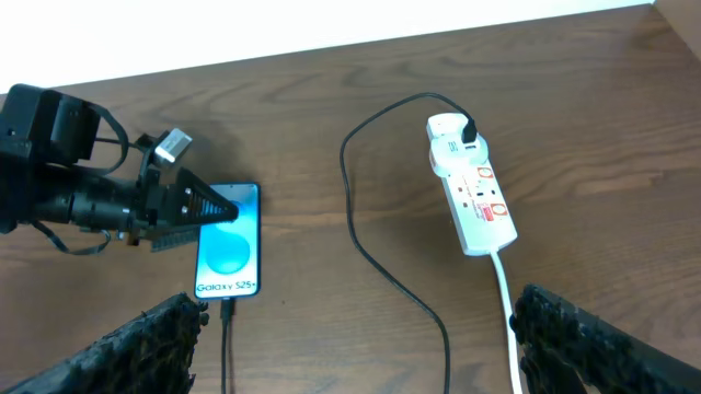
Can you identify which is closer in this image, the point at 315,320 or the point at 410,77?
the point at 315,320

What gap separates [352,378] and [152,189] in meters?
0.286

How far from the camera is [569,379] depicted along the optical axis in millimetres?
64

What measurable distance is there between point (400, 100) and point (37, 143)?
0.449 metres

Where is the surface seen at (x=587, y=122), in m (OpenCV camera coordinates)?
(0.345, -0.105, 0.505)

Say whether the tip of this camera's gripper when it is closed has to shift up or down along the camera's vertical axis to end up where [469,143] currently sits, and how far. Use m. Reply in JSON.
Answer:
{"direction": "up", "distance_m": 0.099}

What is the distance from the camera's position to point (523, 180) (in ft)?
1.547

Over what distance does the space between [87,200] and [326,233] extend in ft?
0.854

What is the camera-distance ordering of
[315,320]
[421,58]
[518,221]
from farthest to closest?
[421,58], [518,221], [315,320]

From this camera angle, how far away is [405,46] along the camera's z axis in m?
0.620

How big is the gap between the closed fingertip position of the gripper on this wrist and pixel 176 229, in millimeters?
321

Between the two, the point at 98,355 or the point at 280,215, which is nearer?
the point at 98,355

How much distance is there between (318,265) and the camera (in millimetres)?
442

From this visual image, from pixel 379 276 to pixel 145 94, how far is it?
513 millimetres

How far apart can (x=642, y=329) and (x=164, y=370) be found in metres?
0.469

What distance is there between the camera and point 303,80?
1.968ft

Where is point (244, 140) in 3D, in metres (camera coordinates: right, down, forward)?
(-0.158, -0.085, 0.549)

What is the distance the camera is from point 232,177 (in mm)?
517

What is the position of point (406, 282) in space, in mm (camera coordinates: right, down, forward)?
(71, 104, 421)

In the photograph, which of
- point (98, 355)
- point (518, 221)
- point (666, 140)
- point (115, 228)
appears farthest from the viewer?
point (666, 140)

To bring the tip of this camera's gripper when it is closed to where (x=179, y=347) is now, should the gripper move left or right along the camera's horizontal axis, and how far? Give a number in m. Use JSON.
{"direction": "left", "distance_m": 0.040}

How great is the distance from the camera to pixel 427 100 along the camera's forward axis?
557 millimetres

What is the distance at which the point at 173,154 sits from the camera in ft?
1.334

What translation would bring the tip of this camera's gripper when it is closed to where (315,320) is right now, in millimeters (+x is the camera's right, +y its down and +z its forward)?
(-36, 110, 316)

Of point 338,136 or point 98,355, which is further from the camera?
point 338,136

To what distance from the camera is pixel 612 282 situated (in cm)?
39.7

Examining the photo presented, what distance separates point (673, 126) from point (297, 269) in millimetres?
546
